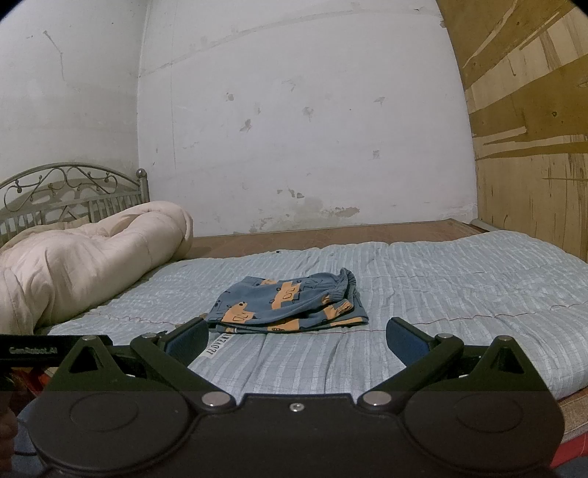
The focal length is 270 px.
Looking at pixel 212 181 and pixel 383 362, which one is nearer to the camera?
pixel 383 362

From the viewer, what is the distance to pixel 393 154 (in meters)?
1.438

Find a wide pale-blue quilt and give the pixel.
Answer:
(441, 294)

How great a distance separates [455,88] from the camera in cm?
122.4

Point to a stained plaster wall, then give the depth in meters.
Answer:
(294, 110), 1.501 meters

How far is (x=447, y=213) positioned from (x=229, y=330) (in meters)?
1.481

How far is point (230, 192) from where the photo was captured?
1723mm

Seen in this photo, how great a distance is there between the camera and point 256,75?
1486mm

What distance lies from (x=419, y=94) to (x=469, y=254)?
1.220 meters

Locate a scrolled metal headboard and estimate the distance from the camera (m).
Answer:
[70, 191], 1.205 m

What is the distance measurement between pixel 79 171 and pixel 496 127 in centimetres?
232.7

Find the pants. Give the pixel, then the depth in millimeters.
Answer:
[290,307], 390 millimeters

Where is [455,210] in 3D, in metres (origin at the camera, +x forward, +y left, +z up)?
(1.418, -0.925, 0.253)

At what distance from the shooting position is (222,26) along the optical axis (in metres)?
1.429

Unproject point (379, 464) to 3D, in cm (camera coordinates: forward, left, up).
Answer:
(3.6, -1.4, -3.6)

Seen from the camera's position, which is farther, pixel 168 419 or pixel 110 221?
pixel 110 221

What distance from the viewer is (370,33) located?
4.114ft

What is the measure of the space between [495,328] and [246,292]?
15.35 inches

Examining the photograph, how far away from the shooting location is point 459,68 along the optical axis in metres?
1.143

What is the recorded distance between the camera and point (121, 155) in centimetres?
162.2

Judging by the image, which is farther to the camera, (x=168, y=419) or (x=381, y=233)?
(x=381, y=233)
